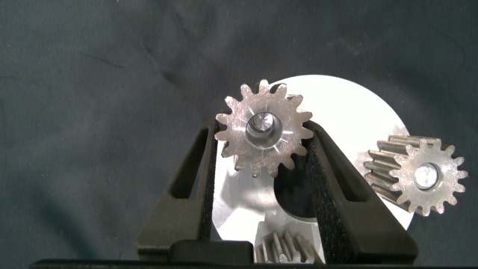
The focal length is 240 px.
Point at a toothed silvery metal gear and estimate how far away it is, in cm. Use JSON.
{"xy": [264, 133], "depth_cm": 11.4}
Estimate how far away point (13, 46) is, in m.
0.158
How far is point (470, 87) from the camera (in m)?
0.159
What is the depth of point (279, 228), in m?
0.155
